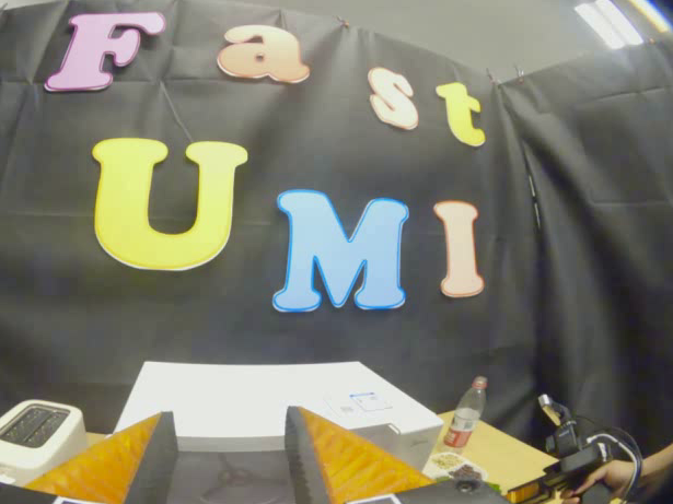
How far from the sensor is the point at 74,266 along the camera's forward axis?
22.07 inches

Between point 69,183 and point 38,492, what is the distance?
2.488 feet

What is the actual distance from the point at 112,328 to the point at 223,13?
1023mm

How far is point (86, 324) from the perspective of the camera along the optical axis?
562 millimetres

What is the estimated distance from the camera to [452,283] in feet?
3.328

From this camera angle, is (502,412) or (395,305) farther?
(502,412)

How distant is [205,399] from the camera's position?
1.392ft

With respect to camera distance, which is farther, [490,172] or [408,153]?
[490,172]

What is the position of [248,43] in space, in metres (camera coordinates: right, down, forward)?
(-0.192, -0.671, 0.804)

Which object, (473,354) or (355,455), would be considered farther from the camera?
(473,354)

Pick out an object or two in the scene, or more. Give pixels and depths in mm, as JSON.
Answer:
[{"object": "microwave", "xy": [248, 399], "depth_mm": 449}, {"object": "white toaster", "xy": [24, 432], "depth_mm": 291}]

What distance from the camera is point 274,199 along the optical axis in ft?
2.641

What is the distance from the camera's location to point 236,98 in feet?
2.584

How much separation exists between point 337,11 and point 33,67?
0.959 m

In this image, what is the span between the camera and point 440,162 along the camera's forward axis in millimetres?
1069

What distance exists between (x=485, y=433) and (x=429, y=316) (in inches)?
16.87

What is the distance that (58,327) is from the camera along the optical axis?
0.527 m

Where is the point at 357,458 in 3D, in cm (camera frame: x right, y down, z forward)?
(1.4, 8.3, 10.7)
